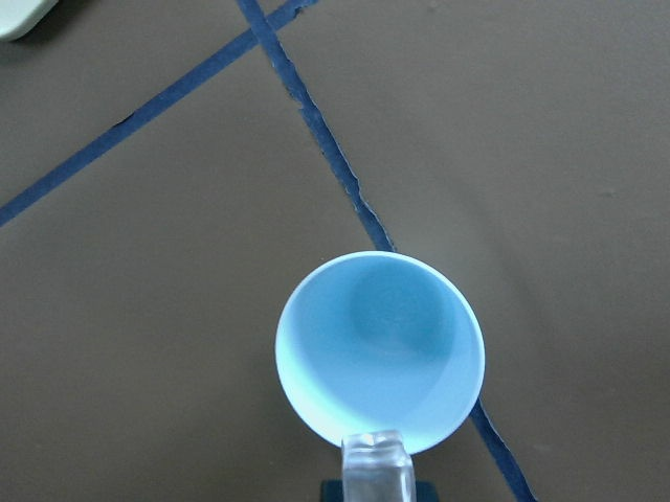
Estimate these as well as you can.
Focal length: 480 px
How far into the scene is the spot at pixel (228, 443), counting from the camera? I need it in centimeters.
28.2
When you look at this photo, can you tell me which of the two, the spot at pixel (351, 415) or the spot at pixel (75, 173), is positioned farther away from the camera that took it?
spot at pixel (75, 173)
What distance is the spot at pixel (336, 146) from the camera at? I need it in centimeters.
25.5
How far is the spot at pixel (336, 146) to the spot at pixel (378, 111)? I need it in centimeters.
2.8
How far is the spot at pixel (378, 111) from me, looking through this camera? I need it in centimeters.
24.9
